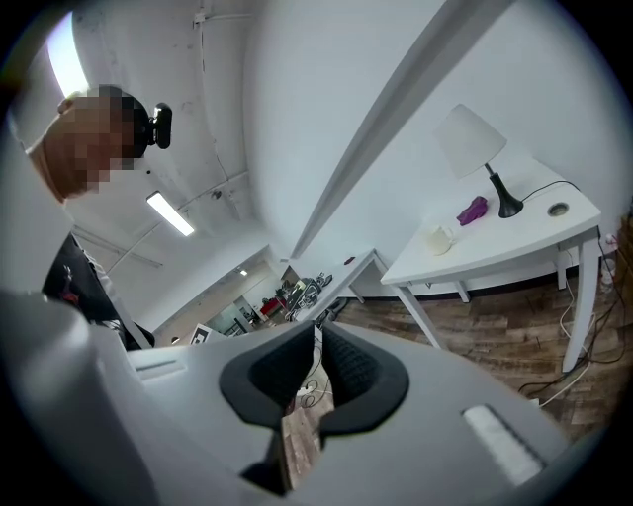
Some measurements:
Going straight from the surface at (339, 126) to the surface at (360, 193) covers 54.5 centimetres.
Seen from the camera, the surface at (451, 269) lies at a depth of 37.4 centimetres.
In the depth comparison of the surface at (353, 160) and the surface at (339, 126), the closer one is the surface at (339, 126).
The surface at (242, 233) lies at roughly 348.3 centimetres from the camera.
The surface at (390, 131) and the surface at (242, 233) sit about 364.3 centimetres from each other.
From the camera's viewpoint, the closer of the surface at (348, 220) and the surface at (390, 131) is the surface at (390, 131).
